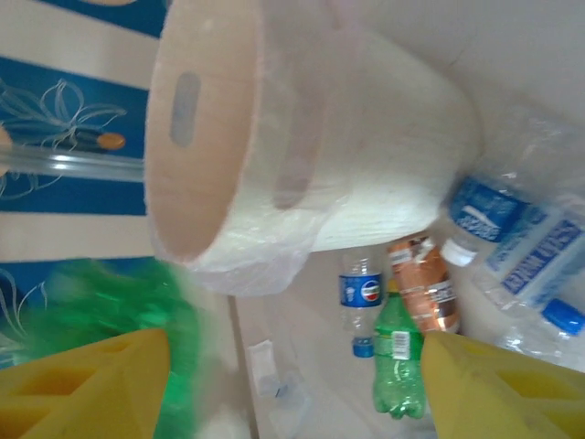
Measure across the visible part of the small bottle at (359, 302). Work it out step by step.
True size ~ 5.3 cm
Endpoints: (340, 302), (380, 302)
Size in pixels = 380 - 340 = 40 px
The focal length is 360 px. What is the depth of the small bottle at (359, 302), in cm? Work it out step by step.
Depth = focal length * true size / size in pixels = 360 * 5.3 / 40 = 47.7 cm
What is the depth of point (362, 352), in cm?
48.4
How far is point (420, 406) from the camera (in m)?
0.410
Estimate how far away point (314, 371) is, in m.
0.616
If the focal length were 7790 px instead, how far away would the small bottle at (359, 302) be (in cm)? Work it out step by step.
Depth = focal length * true size / size in pixels = 7790 * 5.3 / 40 = 1032.2 cm
